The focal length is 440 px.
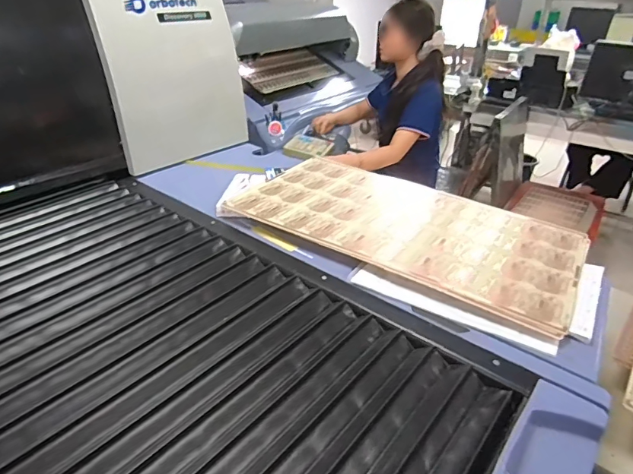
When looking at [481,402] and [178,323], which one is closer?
[481,402]

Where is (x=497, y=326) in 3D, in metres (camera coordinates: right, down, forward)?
(0.252, 0.124, 0.610)

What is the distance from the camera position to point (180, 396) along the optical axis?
519 mm

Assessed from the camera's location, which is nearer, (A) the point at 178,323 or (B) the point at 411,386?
(B) the point at 411,386

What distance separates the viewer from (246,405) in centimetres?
51.0

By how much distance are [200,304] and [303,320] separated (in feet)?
0.528

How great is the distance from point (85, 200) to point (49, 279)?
10.57 inches

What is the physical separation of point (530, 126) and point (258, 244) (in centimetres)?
219.0

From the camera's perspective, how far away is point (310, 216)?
2.735 feet

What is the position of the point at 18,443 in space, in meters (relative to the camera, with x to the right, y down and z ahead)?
(-0.308, 0.215, 0.456)

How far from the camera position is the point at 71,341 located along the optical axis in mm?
610

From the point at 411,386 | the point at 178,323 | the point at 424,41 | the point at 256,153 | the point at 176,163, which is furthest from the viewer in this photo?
the point at 424,41

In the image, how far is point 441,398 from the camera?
520 millimetres

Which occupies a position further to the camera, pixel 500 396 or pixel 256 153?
pixel 256 153

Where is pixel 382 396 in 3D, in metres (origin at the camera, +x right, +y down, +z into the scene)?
(0.078, 0.189, 0.521)

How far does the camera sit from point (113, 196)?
38.01 inches

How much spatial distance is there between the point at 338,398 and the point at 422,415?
9.9 centimetres

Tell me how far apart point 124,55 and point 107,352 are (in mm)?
674

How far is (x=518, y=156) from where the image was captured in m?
2.591

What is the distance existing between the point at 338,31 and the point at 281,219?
1868 mm

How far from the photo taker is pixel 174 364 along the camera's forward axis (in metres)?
0.551

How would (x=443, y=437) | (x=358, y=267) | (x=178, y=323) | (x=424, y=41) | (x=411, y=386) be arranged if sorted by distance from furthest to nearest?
(x=424, y=41)
(x=358, y=267)
(x=178, y=323)
(x=411, y=386)
(x=443, y=437)

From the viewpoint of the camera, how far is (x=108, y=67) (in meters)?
0.941
